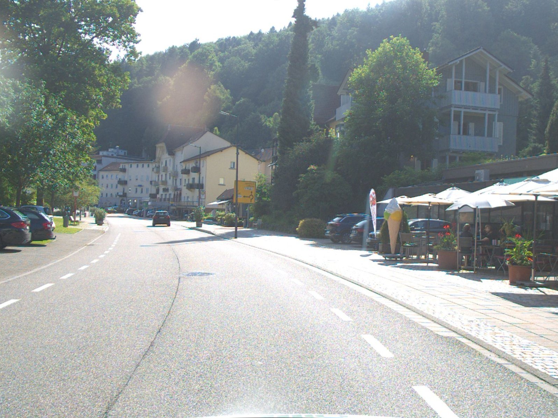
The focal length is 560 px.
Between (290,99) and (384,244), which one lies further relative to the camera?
(290,99)

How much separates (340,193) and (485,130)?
12973mm

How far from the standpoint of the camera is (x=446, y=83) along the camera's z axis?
44283 mm

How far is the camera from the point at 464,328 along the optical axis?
24.0 feet

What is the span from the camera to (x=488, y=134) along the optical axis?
45367mm

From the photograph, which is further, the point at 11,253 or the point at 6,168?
the point at 6,168

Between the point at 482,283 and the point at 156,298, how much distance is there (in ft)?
24.2

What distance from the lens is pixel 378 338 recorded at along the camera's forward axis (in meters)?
6.73

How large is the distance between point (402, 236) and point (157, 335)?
1530cm

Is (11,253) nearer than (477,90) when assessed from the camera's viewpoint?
Yes

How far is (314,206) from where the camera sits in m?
40.2

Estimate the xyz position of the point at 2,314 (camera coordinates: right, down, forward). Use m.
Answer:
(-3.92, 1.43, 7.97)

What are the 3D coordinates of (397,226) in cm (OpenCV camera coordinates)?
(408, 58, 1945)

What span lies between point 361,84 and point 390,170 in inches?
254

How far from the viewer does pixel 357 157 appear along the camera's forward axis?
41.1 metres

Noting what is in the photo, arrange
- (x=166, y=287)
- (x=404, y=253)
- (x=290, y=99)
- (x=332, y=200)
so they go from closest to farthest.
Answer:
(x=166, y=287) → (x=404, y=253) → (x=332, y=200) → (x=290, y=99)

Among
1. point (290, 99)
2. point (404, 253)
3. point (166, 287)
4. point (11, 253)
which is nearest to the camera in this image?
point (166, 287)

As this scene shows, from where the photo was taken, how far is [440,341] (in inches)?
260

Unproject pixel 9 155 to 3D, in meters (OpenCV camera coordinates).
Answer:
(-11.77, -2.22, 24.53)

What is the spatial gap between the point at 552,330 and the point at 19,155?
21371 mm

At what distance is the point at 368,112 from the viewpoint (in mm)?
41587

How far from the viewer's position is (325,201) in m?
40.2

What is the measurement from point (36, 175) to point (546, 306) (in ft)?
71.8
